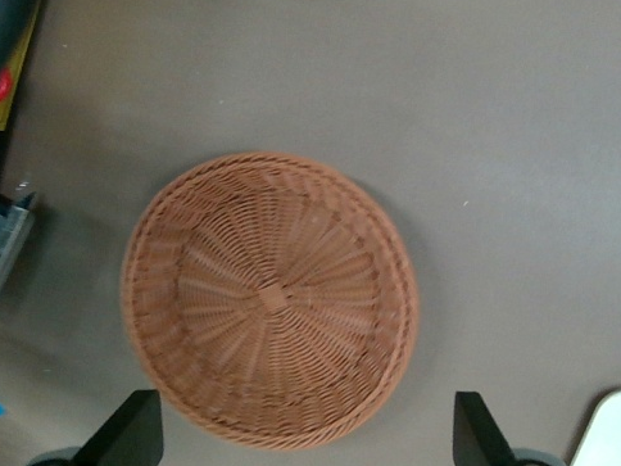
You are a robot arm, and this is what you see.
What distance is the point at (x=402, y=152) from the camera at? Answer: 48.5 cm
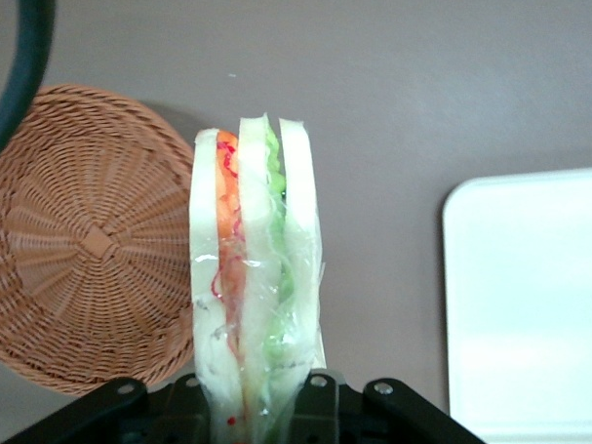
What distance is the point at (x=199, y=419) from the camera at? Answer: 9.5 cm
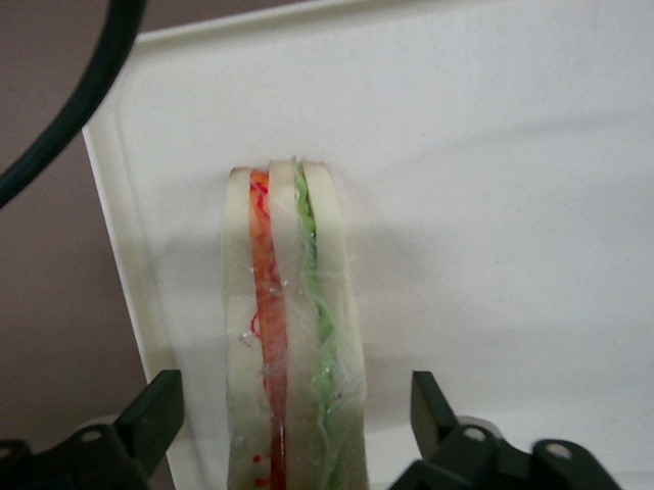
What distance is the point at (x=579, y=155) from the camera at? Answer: 17.8 cm
